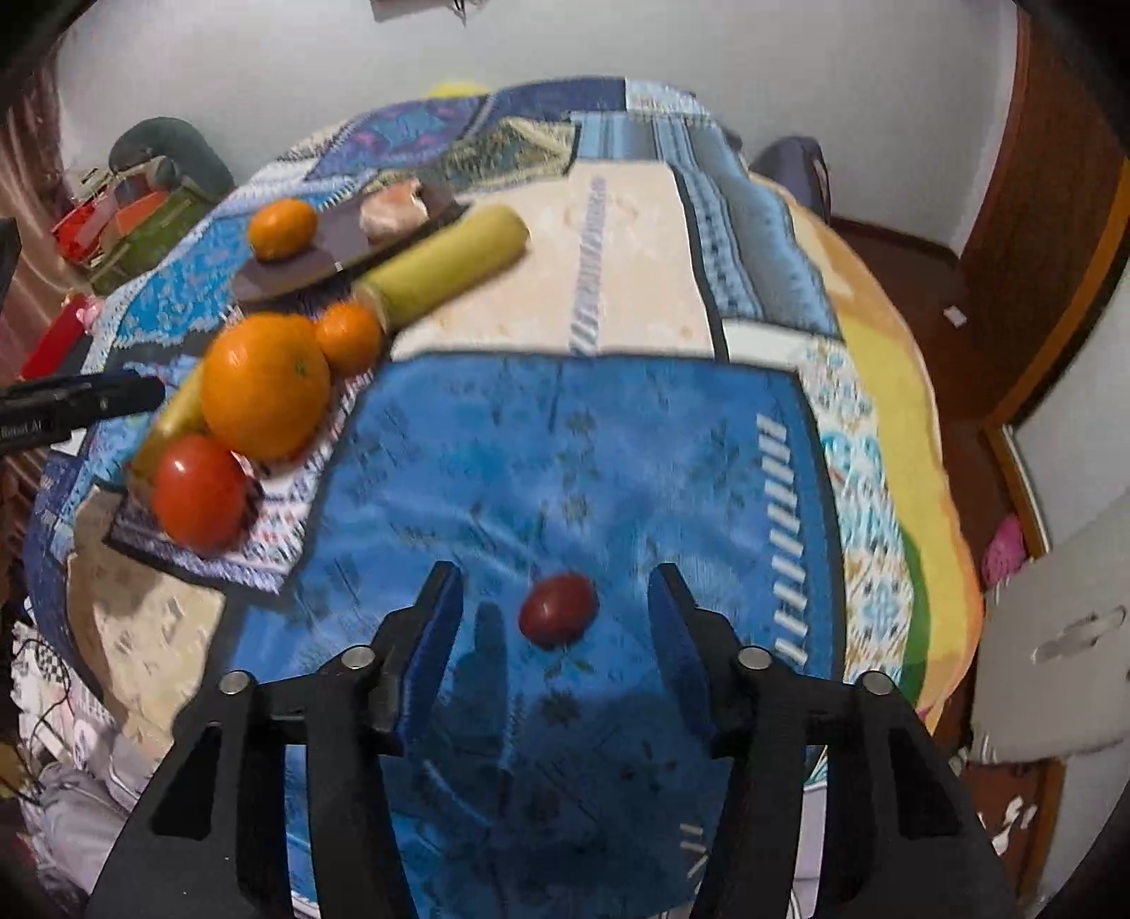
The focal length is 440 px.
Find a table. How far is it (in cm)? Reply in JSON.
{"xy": [890, 396], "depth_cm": 18.8}
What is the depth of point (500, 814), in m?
0.10
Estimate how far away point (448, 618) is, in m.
0.10
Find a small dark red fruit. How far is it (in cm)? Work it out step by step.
Position in the image: (557, 609)
Edge pixels: (537, 646), (581, 574)
Size in the image = √((581 - 537)² + (646 - 574)²) = 84 px
Actual size ≈ 2.7 cm
Distance from the camera = focal length · actual size / size in the image = 440 · 2.7 / 84 = 14.1 cm
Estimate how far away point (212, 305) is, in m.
0.27
